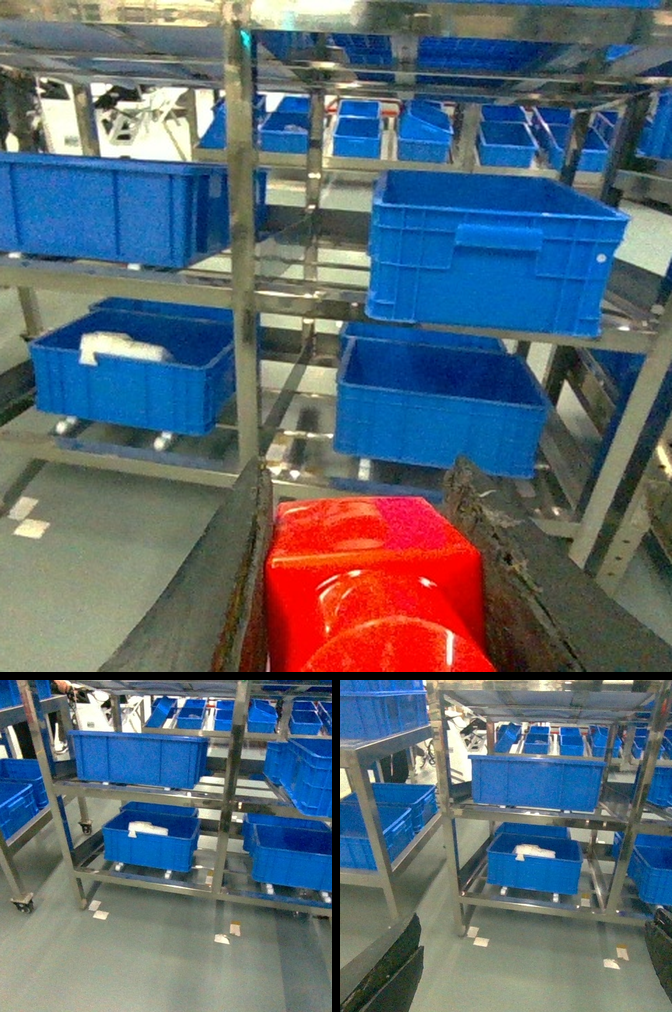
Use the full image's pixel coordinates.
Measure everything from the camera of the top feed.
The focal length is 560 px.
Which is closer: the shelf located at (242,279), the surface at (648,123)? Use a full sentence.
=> The shelf located at (242,279) and the surface at (648,123) differ in depth, and the closer of them is the shelf located at (242,279).
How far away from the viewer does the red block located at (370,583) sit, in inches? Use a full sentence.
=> The red block located at (370,583) is at a depth of 3.0 in.
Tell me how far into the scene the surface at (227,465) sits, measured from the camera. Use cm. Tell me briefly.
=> The depth of the surface at (227,465) is 113.2 cm.
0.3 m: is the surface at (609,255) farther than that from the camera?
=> yes
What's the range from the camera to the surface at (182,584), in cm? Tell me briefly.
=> The surface at (182,584) is at a depth of 6.8 cm.
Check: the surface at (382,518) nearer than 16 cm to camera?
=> yes
